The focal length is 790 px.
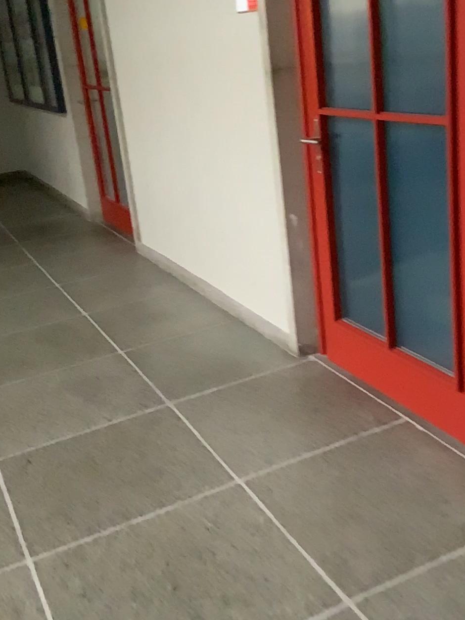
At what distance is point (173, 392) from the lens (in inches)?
131

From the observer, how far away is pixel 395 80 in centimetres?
401

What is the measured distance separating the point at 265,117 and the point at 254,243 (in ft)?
2.12

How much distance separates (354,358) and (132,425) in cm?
92

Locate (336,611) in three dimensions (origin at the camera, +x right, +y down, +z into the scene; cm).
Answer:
(26, 76, 204)

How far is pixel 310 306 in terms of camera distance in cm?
339

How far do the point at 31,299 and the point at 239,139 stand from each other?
1802 millimetres

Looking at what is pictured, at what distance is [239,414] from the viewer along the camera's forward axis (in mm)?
3083

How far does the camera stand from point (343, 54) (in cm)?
374

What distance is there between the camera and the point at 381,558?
2.21 m

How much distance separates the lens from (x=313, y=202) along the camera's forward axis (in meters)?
3.24

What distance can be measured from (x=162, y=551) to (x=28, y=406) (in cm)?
124

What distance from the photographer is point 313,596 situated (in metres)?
2.11

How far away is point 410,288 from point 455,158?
0.93 metres

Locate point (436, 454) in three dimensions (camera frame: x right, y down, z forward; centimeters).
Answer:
(68, 49, 264)

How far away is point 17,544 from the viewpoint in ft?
8.16

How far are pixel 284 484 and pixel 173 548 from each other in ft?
1.42

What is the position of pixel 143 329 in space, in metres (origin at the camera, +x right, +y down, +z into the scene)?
(-0.46, 0.10, 4.08)
